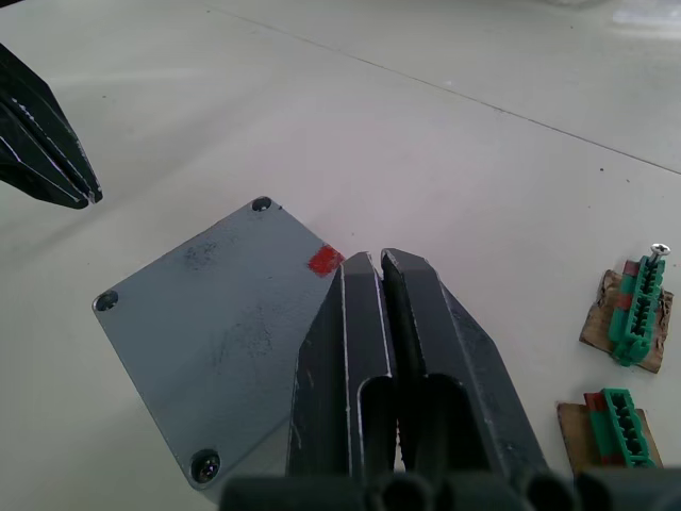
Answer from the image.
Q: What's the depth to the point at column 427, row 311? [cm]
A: Somewhere near 7.0 centimetres.
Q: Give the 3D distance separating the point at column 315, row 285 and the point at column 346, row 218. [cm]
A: Best guess: 10.0 centimetres.
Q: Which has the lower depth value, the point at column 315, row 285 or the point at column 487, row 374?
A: the point at column 487, row 374
